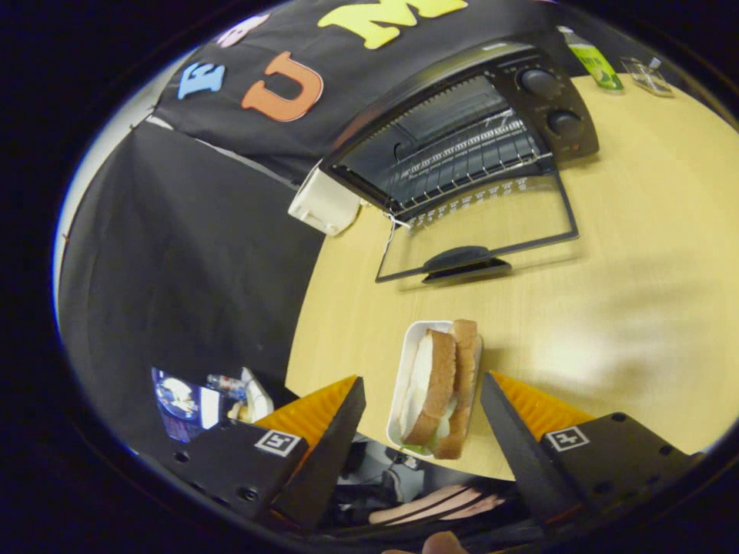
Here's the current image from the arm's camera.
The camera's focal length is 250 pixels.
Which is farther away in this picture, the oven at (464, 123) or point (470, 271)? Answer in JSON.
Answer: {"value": "oven at (464, 123)"}
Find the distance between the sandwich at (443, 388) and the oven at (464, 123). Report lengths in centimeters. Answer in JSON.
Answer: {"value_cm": 50.6}
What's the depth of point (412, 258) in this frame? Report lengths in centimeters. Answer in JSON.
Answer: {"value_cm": 36.3}
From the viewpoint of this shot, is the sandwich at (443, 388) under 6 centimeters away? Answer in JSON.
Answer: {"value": false}
